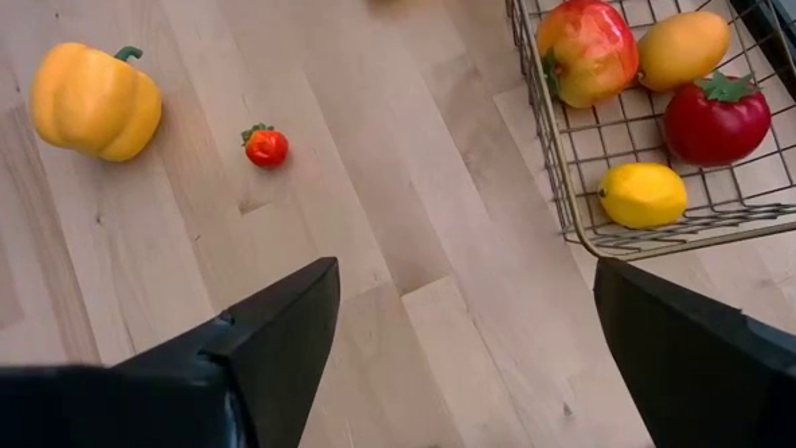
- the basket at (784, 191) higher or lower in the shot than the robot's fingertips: higher
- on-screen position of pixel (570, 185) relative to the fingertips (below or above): above
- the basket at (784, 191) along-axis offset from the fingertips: 25.6 cm
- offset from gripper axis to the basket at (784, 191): 29.2 cm right, 6.3 cm down
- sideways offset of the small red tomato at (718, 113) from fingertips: 19.8 cm right
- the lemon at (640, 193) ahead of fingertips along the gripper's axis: 20.9 cm
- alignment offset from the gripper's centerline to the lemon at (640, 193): 14.4 cm right, 4.8 cm down
